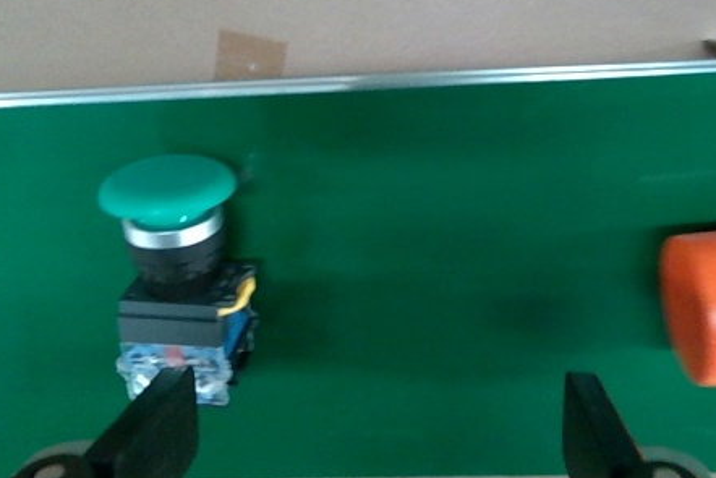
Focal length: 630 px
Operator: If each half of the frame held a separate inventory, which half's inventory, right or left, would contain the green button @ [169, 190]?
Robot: Left
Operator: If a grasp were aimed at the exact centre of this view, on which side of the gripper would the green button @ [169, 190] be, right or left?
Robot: Left
